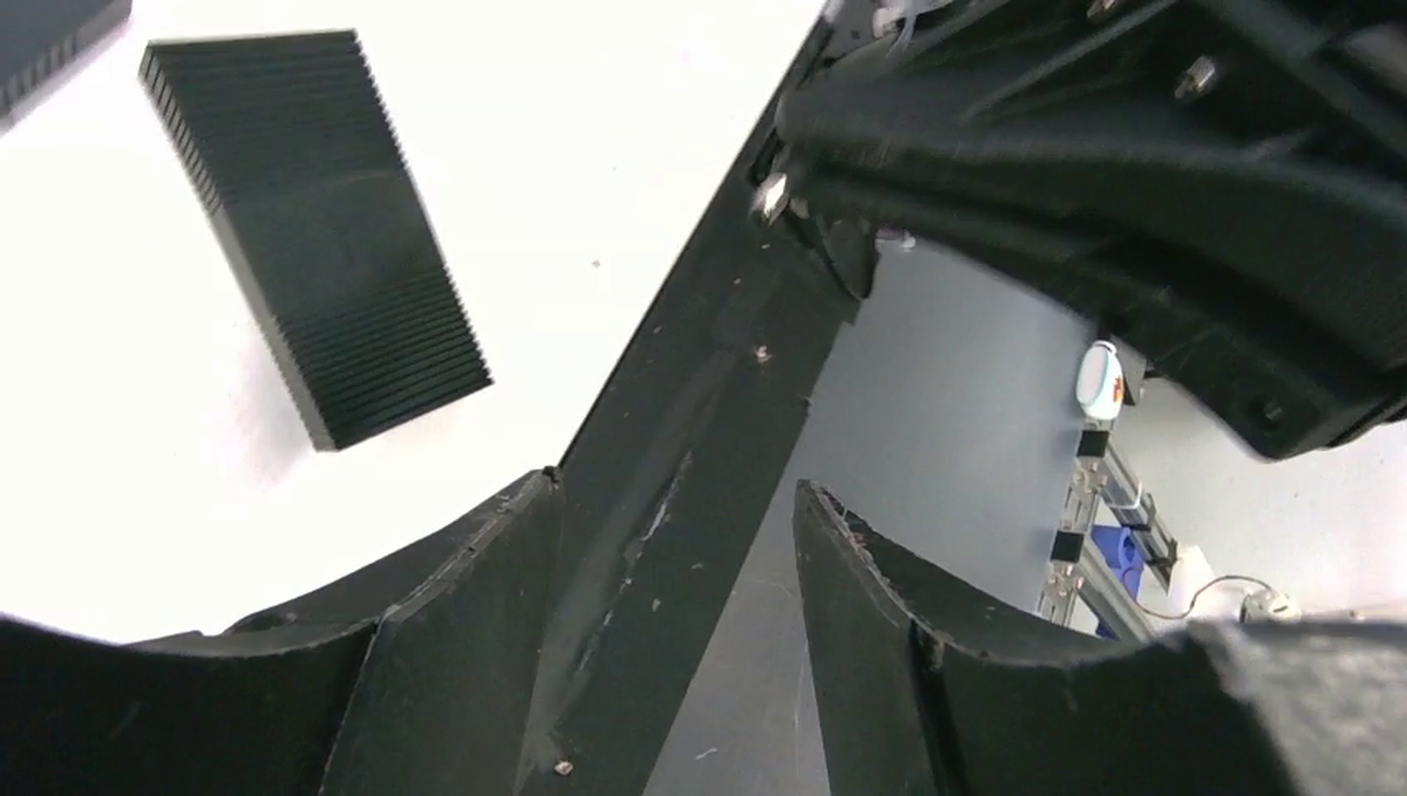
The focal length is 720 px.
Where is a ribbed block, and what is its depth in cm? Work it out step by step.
Position in the image: (271, 111)
Edge pixels: (227, 255), (409, 177)
Size in pixels = sqrt((409 - 227)^2 + (255 - 177)^2) = 198 px
Real size ≈ 6.7 cm
Distance = focal length * real size / size in pixels = 720 * 6.7 / 198 = 24.4 cm
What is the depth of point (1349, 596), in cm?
183.0
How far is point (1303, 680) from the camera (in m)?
0.03
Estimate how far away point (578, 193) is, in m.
0.35
